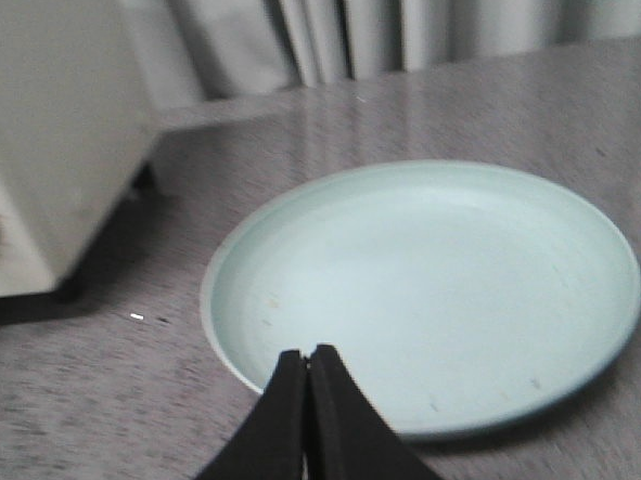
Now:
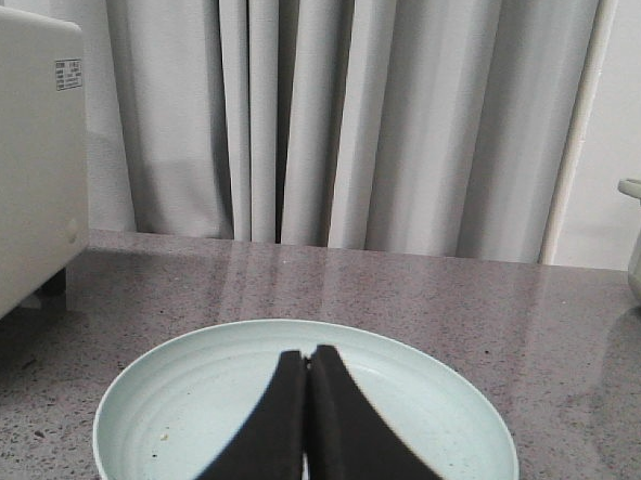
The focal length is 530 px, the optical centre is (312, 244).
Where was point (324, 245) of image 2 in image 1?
[402, 68]
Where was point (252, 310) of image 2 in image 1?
[335, 161]
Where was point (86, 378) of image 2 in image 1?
[190, 261]
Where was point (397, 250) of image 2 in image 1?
[487, 54]
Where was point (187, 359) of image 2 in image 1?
[277, 227]
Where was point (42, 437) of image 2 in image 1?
[166, 322]
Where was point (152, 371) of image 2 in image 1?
[247, 246]
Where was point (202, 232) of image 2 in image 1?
[270, 85]
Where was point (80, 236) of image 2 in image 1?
[151, 123]
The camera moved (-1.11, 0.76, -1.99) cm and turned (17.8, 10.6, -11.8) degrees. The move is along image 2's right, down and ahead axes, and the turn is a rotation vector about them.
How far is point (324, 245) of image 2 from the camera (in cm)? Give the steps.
Match in image 1: (402, 68)
Lens distortion: small
Without the rotation = (402, 68) rotated by (-17.8, -10.6, 11.8) degrees = (317, 250)
Shift in x = 317 − 324 = -7 px, too small to triangulate
Depth ≈ 66.1 cm
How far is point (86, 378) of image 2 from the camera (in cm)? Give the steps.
Match in image 1: (190, 261)
Lens distortion: small
Without the rotation = (190, 261) rotated by (-17.8, -10.6, 11.8) degrees = (51, 399)
Shift in x = 51 − 86 = -35 px
Pixels from centre = 51 − 312 = -261 px
Depth = (focal length × move right − pixels from centre × move ahead) / shift = (530 × (-1.11) − (-261) × (-1.99)) / (-35) = (-588.3 − 519.39) / (-35) = -1107.69 / (-35) = 31.6 cm
